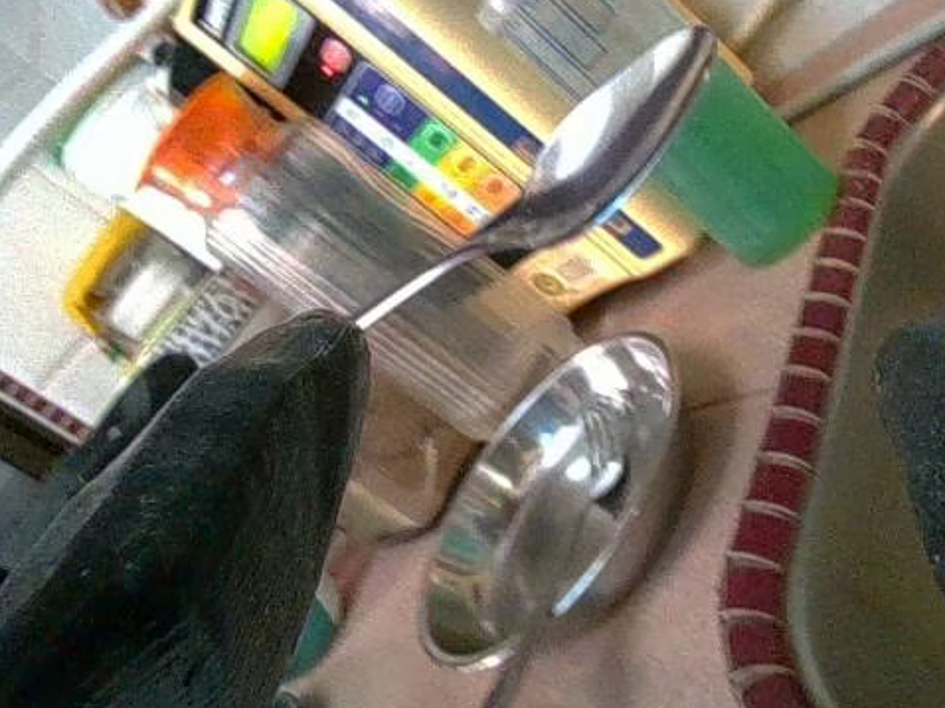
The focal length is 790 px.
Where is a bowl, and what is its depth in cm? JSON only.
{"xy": [601, 414], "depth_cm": 37.0}
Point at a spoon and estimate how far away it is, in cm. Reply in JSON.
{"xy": [601, 153], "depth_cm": 19.0}
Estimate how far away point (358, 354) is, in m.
0.10
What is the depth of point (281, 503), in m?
0.07
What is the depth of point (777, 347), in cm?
31.8
